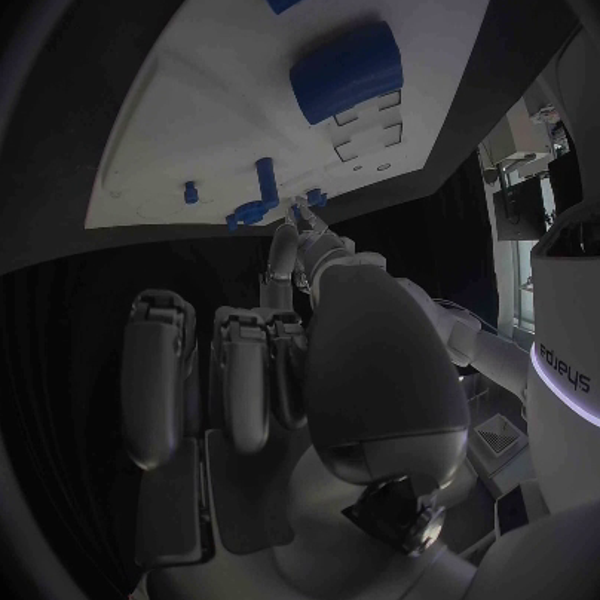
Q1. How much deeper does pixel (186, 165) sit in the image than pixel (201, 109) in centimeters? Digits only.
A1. 4.4

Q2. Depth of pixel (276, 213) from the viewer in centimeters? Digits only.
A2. 40.8

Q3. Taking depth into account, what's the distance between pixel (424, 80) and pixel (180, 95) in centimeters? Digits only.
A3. 17.7

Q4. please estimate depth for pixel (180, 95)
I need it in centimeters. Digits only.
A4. 7.2

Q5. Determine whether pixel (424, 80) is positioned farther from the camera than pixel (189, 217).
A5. nope

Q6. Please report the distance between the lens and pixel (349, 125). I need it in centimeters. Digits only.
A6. 14.0

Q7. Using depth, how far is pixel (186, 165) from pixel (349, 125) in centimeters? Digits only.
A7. 13.8

